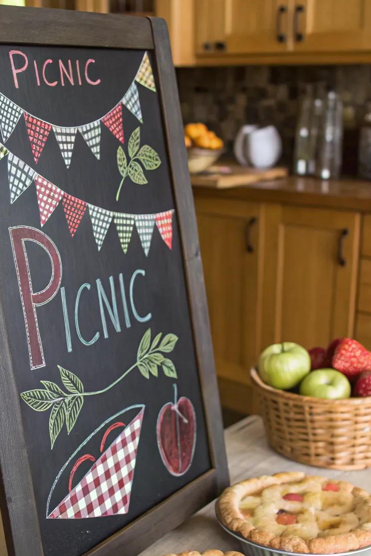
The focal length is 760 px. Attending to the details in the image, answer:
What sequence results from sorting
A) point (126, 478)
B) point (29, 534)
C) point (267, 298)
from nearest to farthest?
point (29, 534), point (126, 478), point (267, 298)

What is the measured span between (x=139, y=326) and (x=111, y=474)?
17cm

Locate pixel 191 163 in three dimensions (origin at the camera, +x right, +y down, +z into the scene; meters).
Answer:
(0.03, -0.49, 3.28)

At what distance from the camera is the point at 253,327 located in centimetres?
309

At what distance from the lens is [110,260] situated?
86 centimetres

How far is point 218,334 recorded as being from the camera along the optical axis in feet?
10.6

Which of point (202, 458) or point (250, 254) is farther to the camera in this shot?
point (250, 254)

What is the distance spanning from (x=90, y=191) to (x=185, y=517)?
1.38 ft

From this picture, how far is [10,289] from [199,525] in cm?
42

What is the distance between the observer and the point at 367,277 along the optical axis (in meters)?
2.69

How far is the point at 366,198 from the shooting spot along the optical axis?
2616 millimetres

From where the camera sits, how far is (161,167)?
96 cm

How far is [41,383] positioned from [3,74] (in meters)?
0.30

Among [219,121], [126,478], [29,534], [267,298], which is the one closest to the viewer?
[29,534]

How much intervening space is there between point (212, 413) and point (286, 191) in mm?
1925

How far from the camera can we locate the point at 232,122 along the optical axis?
12.3ft

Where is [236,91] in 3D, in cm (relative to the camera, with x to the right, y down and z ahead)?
(25, -91, 371)

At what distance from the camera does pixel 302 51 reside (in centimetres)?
304

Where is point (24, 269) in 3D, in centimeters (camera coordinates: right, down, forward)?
(-16, -1, 74)

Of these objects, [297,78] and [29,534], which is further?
[297,78]

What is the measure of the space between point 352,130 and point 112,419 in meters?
2.71

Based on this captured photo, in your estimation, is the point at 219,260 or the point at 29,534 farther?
the point at 219,260

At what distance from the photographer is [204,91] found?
3843 mm
